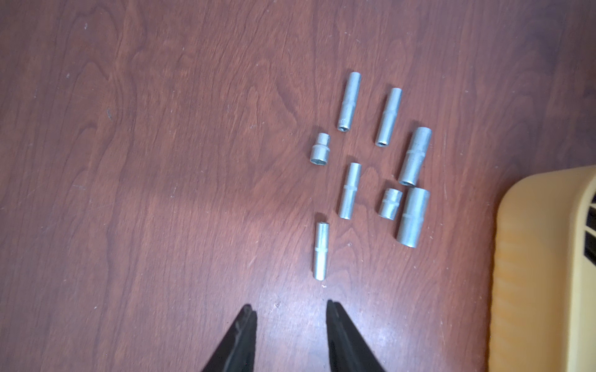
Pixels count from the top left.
Does the distance from the fingertips to the slim socket near column 421, row 137, in a straight line, come to more than 0.32 m? True or false? Answer: False
Judging by the camera view, is the long socket near column 350, row 188 farther away than 0.048 m from the gripper's fingertips, straight-line? True or false? Answer: True
